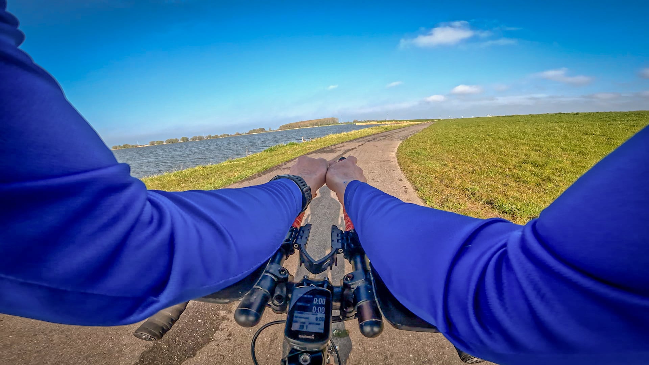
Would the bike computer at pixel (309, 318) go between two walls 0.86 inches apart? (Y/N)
N.
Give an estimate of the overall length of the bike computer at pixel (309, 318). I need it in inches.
End to end, the bike computer at pixel (309, 318) spans about 2.8 inches.
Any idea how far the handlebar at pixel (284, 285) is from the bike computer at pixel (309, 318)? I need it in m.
The direct distance between the handlebar at pixel (284, 285) and the bike computer at pixel (309, 318) works out to 0.066 meters.
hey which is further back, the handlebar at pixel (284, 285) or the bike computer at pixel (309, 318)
From the camera's viewpoint, the farther of the handlebar at pixel (284, 285) and the bike computer at pixel (309, 318) is the handlebar.
